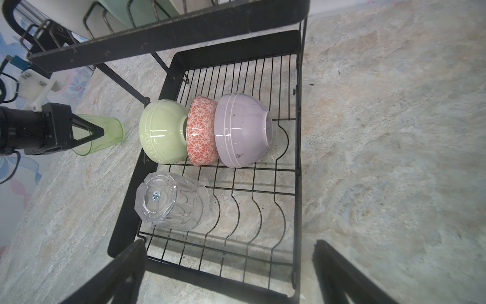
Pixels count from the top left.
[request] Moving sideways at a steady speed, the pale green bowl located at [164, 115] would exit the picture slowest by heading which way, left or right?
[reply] right
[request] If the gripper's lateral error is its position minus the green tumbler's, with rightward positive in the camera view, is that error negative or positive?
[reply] positive
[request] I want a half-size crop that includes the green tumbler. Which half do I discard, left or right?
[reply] right
